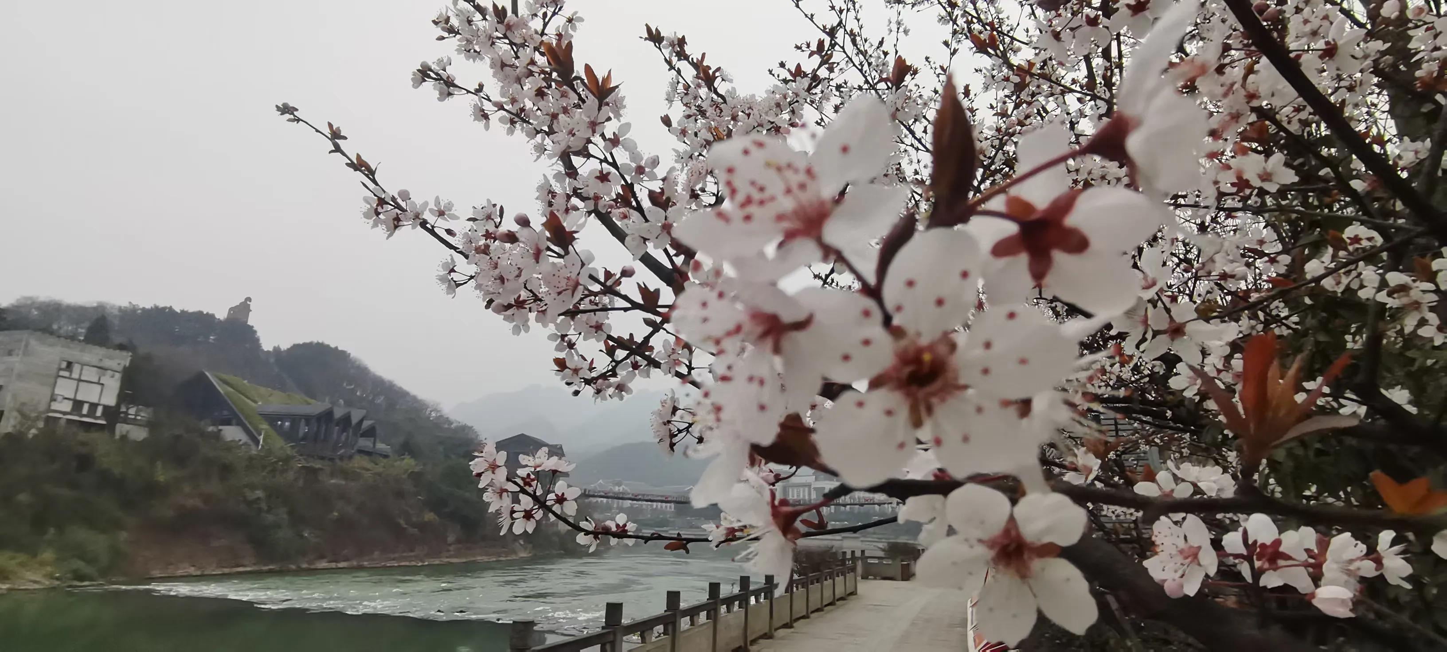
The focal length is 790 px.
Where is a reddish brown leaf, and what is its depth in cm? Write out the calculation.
Location: (952, 159)
Edges: (951, 224), (954, 83)
Span in pixels = √((954 − 951)² + (224 − 83)²) = 141 px
Physical span ≈ 1.4 cm
Distance = focal length × physical span / span in pixels = 790 × 1.4 / 141 = 7.8 cm
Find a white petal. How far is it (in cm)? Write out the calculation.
Location: (1014, 353)
Edges: (957, 356), (1077, 350)
Span in pixels = √((1077 − 957)² + (356 − 350)²) = 120 px
Physical span ≈ 1.1 cm
Distance = focal length × physical span / span in pixels = 790 × 1.1 / 120 = 7.2 cm
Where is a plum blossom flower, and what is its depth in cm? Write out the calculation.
Location: (947, 376)
Edges: (866, 483), (999, 307)
Span in pixels = √((999 − 866)² + (483 − 307)²) = 221 px
Physical span ≈ 2.1 cm
Distance = focal length × physical span / span in pixels = 790 × 2.1 / 221 = 7.5 cm
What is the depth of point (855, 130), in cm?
8.0
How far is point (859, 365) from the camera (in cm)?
7.4
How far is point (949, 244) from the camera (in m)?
0.074
